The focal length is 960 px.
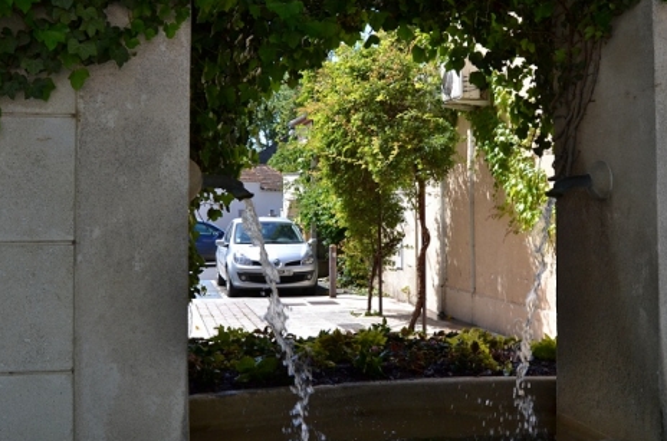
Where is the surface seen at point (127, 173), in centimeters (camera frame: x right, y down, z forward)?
(-72, -17, 334)

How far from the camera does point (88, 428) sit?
330 cm

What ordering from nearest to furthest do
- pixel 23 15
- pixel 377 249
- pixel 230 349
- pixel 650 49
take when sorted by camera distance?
pixel 23 15, pixel 650 49, pixel 230 349, pixel 377 249

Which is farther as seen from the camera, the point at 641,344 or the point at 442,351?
the point at 442,351

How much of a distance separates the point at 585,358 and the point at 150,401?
7.23ft

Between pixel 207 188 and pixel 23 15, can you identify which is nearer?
pixel 23 15

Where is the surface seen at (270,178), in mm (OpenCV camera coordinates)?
(-2611, -1751, 40043)

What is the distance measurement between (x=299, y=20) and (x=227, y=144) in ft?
5.17

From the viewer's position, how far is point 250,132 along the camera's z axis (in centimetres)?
554

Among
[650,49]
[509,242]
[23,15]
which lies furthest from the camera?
[509,242]

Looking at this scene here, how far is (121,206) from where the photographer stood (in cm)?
334

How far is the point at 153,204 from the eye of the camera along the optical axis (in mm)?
3364

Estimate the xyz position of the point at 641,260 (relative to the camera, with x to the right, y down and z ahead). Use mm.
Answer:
(1302, 170, 4020)

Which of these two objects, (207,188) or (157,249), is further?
(207,188)

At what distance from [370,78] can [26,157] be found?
9.47m

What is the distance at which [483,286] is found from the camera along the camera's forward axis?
1304 cm

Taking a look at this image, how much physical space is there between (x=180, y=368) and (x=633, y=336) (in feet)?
6.44

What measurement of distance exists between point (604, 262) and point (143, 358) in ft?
7.09

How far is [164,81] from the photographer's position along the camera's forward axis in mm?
3371

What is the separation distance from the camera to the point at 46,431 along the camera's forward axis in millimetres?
3256

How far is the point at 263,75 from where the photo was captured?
406 centimetres

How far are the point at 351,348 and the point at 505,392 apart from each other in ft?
3.33

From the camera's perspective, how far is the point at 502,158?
10.0 meters
